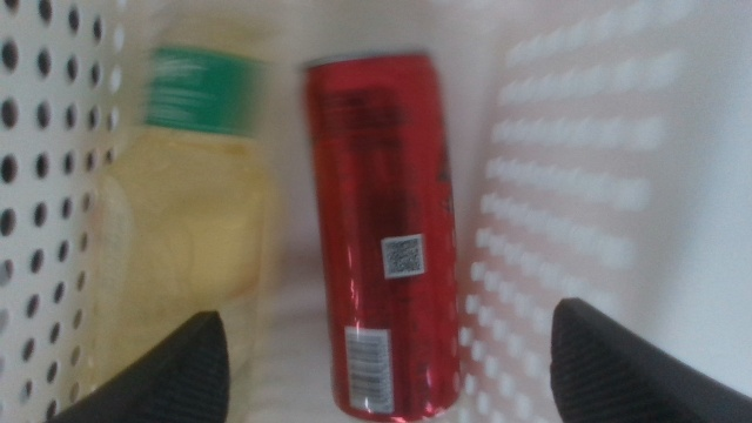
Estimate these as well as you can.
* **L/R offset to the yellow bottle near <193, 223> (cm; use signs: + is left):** 6.5
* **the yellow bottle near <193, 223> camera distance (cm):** 17.8
